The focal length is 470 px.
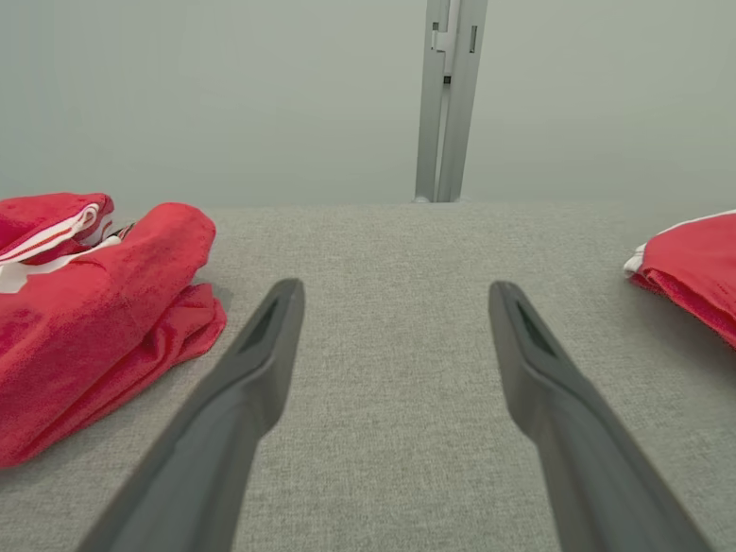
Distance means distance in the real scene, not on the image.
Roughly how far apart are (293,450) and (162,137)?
613 millimetres

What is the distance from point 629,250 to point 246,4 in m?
0.554

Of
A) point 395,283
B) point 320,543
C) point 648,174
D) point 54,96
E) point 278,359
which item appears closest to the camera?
point 278,359

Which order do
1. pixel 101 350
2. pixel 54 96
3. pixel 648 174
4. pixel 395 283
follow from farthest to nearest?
1. pixel 648 174
2. pixel 54 96
3. pixel 395 283
4. pixel 101 350

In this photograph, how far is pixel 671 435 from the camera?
218mm

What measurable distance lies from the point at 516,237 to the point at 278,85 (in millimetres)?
446

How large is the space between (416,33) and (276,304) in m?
0.646

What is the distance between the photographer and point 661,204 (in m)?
0.458

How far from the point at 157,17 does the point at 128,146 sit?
0.188 meters

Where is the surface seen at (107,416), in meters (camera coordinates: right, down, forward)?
(-0.126, 0.068, 0.226)

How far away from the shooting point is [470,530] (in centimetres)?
18.4

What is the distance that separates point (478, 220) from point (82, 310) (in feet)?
1.043

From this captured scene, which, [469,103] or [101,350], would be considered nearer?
[101,350]

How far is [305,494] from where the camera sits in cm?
19.5

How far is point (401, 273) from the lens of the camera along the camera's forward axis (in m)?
0.329

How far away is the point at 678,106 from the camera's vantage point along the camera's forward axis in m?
0.709

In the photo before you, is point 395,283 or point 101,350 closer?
point 101,350

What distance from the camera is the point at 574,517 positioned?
64 mm

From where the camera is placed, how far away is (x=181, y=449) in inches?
2.54

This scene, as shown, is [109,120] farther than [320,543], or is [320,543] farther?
[109,120]

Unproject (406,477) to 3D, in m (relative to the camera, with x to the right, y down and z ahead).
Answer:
(0.017, 0.088, 0.201)

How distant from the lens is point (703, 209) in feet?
1.490

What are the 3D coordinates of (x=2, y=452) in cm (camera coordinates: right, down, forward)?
(-14.7, 7.1, 18.6)
